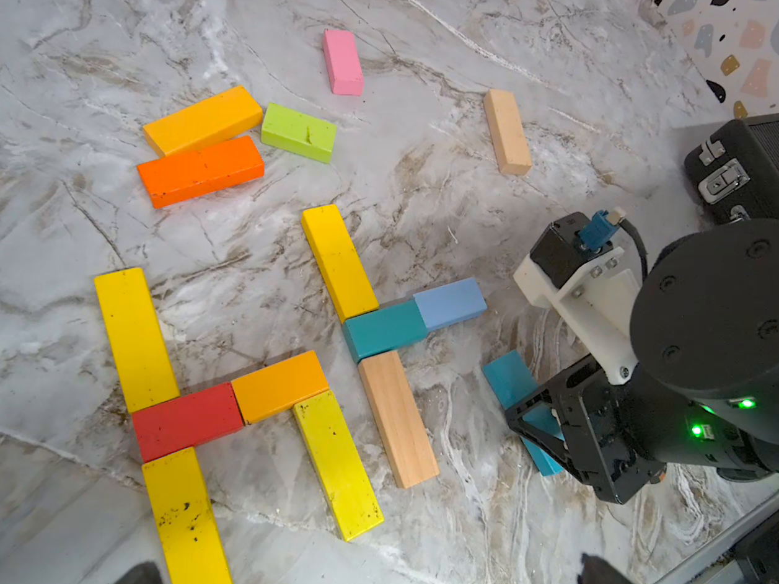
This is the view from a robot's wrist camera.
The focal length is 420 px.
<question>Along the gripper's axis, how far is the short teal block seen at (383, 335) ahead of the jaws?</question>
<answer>The approach depth from the fingertips to the short teal block seen at (383, 335) is about 220 millimetres.</answer>
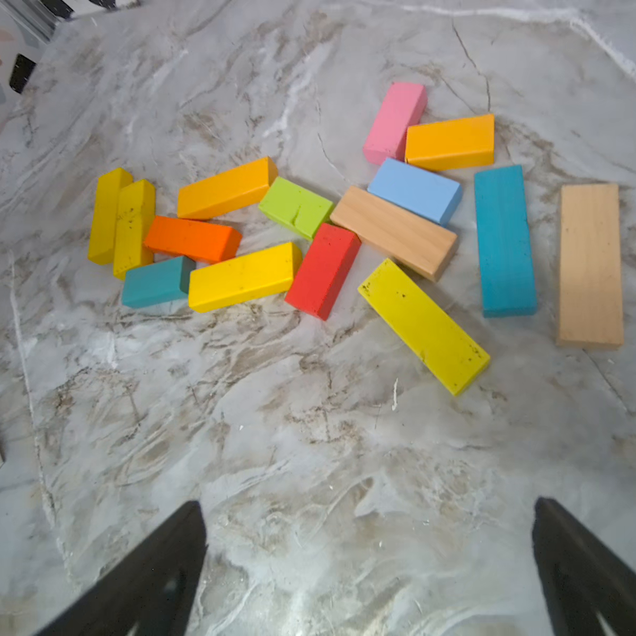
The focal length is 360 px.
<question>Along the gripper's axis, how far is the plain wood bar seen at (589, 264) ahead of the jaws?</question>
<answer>The approach depth from the fingertips to the plain wood bar seen at (589, 264) is about 124 millimetres.</answer>
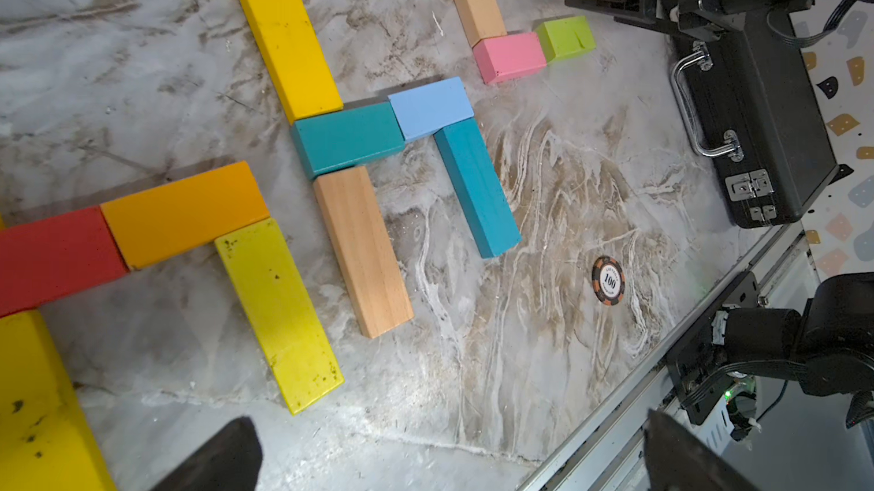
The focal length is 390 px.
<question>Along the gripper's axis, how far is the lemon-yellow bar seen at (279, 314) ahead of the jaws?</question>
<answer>The approach depth from the fingertips to the lemon-yellow bar seen at (279, 314) is about 89 millimetres.</answer>
